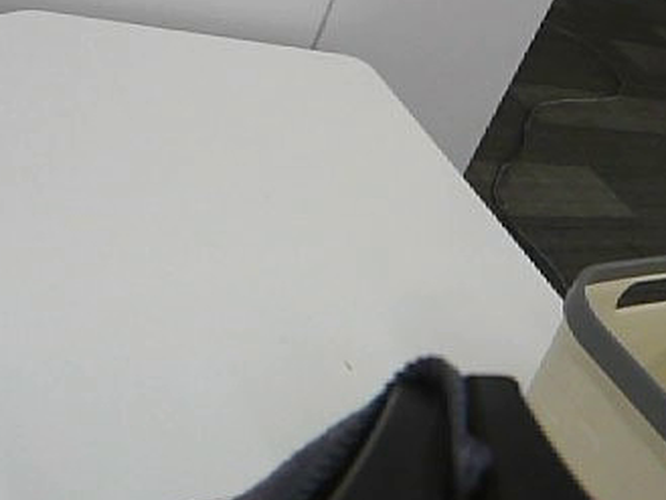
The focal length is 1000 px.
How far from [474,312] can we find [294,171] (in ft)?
0.733

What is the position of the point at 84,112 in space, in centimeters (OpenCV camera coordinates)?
(-21.7, -12.2, 90.8)

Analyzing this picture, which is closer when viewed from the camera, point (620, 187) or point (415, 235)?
point (415, 235)

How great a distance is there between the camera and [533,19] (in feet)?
4.572

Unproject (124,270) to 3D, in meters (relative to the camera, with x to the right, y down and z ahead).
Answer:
(-0.151, 0.014, 0.760)

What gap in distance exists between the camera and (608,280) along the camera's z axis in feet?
1.847

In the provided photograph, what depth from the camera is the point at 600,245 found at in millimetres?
2587

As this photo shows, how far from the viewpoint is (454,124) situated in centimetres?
146.5

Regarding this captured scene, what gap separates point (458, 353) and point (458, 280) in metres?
0.102

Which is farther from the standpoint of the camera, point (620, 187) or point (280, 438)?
point (620, 187)

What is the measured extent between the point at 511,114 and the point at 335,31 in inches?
75.49

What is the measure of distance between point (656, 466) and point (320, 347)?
32.0 cm

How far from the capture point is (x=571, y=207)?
2.710 meters

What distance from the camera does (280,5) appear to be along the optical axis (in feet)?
3.839

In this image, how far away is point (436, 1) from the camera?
4.198 ft

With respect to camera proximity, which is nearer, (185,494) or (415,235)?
(185,494)

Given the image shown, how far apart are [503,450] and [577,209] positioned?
2696 millimetres

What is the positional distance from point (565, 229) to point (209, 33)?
5.388 feet

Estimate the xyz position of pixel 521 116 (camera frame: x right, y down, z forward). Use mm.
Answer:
(589, -419, 3076)

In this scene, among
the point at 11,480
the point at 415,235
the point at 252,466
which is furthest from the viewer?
the point at 415,235

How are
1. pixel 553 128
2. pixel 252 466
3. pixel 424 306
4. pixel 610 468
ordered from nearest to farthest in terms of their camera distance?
pixel 610 468 < pixel 252 466 < pixel 424 306 < pixel 553 128

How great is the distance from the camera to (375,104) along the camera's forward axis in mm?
1136

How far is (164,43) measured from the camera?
106.8cm
